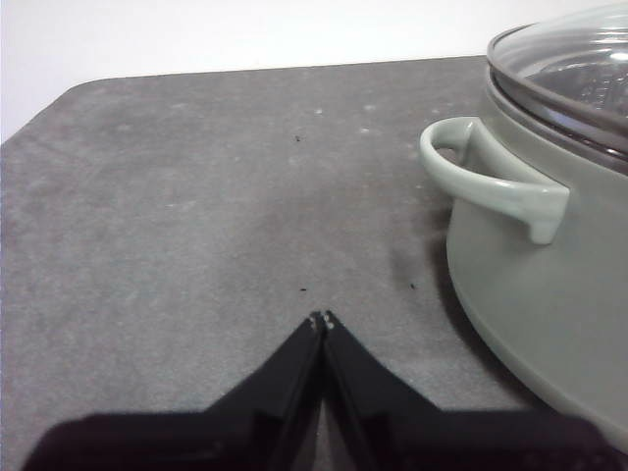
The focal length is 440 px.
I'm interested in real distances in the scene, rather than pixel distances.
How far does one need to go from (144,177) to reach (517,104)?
0.362 metres

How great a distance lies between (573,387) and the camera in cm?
18.9

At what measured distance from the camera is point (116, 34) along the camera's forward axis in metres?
0.687

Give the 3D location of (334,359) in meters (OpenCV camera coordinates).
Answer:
(0.003, 0.027, 0.099)

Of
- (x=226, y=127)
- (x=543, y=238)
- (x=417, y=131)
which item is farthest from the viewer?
(x=226, y=127)

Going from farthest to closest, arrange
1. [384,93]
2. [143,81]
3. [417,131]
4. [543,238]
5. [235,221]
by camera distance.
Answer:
1. [143,81]
2. [384,93]
3. [417,131]
4. [235,221]
5. [543,238]

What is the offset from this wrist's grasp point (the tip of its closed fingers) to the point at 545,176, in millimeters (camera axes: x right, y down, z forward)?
(84, -49, 35)

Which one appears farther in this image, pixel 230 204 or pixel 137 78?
pixel 137 78

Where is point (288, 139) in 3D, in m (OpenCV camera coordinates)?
(-0.036, -0.108, 0.500)

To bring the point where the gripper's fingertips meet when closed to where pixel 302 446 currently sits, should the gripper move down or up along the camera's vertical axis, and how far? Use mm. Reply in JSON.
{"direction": "down", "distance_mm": 19}

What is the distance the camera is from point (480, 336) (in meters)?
0.264

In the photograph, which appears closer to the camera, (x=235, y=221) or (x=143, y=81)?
(x=235, y=221)

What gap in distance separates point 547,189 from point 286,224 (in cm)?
23.3

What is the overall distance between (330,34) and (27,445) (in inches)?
26.23

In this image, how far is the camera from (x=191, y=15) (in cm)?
67.8

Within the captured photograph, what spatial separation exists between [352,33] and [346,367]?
71.0 centimetres

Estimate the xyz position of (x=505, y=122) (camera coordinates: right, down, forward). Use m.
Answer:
(0.077, -0.048, 0.187)

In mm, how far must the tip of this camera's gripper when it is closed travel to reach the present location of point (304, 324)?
13

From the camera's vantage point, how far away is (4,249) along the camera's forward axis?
0.353 m

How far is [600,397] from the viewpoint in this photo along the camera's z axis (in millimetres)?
179

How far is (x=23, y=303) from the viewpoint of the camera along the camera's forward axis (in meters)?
0.302

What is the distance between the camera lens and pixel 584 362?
180mm

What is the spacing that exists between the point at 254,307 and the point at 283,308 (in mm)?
19

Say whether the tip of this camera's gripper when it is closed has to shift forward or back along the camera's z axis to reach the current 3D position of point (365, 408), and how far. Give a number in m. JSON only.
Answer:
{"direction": "back", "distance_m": 0.054}

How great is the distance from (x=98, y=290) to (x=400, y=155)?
303 millimetres

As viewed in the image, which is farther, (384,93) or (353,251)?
(384,93)

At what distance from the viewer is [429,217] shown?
1.200ft
